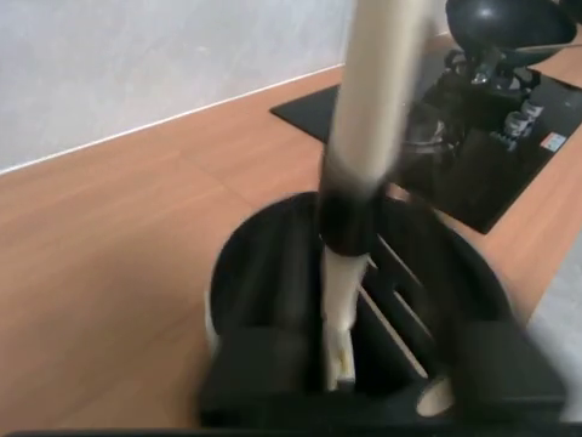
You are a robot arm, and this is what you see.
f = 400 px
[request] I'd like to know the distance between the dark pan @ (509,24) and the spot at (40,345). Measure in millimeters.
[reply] 1028 mm.
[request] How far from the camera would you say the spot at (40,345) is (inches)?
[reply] 14.4 in.
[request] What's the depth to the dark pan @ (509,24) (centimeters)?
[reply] 85.5 cm.
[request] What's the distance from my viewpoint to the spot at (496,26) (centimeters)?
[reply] 86.0 cm.
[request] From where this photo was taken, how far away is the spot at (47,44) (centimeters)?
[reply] 50.5 cm.
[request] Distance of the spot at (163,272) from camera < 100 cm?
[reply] Yes.
